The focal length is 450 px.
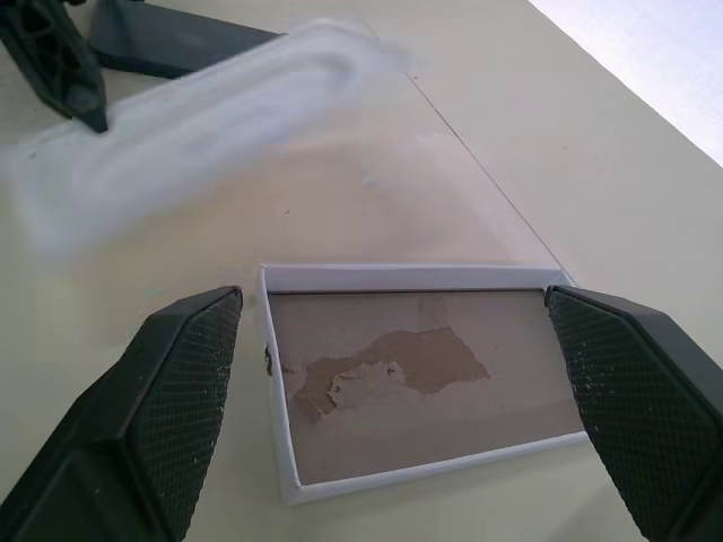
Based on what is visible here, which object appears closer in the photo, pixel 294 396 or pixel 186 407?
pixel 186 407

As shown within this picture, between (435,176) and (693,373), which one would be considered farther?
(435,176)

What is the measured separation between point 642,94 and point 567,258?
1.475ft

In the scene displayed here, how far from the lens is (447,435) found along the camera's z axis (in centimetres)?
19.6

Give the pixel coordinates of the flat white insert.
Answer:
(192,130)

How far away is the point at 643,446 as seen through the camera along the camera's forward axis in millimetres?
68

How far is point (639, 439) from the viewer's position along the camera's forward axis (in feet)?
0.224

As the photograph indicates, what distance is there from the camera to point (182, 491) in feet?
0.220

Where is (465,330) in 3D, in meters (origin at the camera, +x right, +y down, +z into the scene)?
(0.059, 0.032, 0.240)

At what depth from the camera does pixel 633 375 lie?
7.0 centimetres

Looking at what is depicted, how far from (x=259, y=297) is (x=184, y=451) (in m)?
0.136

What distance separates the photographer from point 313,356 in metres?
0.197

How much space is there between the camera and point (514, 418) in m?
0.213

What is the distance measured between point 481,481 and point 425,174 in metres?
0.212

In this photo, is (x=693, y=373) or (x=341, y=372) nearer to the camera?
(x=693, y=373)

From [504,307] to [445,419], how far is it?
0.292ft

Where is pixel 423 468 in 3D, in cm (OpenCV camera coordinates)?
(2.7, 8.1, 18.3)

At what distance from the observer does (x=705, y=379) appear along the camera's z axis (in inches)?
2.37
